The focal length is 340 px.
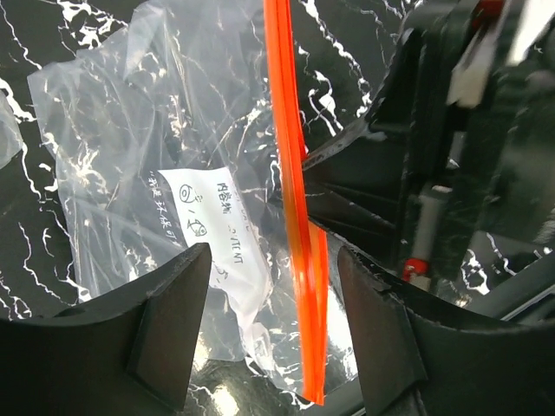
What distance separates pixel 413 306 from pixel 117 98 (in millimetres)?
346

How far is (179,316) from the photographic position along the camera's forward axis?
0.10 meters

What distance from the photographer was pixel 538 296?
353 mm

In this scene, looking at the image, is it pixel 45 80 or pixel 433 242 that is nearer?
pixel 433 242

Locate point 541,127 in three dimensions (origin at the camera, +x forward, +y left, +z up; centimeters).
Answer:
(9.1, -7.1, 2.3)

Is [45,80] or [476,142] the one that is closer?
[476,142]

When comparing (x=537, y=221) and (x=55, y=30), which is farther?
(x=55, y=30)

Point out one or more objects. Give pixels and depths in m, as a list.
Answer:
- zip-top bag (130, 121): 0.334 m

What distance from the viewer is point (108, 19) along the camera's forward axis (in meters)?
0.34

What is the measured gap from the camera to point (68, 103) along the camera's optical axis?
0.33 metres

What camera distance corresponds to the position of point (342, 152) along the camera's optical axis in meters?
0.14

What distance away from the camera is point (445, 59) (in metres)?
0.09

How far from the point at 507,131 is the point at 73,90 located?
375 millimetres

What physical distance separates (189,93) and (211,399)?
0.30m

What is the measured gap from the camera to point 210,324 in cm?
32.1

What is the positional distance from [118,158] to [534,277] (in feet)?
1.47

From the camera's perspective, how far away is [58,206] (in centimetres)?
32.0

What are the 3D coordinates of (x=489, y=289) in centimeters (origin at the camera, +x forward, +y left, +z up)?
(34.8, -21.9, -8.2)
